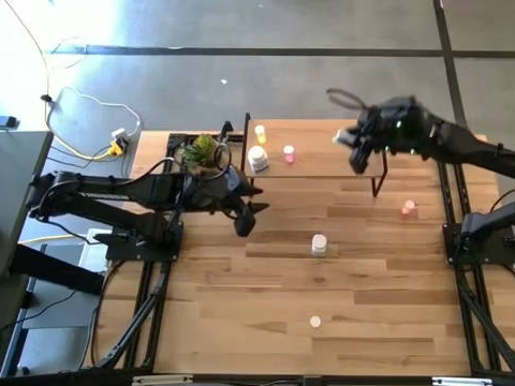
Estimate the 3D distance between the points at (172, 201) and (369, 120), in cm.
44.2
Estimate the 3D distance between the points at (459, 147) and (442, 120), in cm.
7.0
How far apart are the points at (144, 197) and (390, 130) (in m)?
0.531
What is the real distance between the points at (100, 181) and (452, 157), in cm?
70.6
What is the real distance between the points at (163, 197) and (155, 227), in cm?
25.7
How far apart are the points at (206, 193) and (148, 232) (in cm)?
31.6
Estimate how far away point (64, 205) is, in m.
0.699
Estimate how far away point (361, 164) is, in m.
0.746
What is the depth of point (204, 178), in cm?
68.4
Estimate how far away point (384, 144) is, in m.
0.744
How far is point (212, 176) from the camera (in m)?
0.696
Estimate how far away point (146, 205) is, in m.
0.708
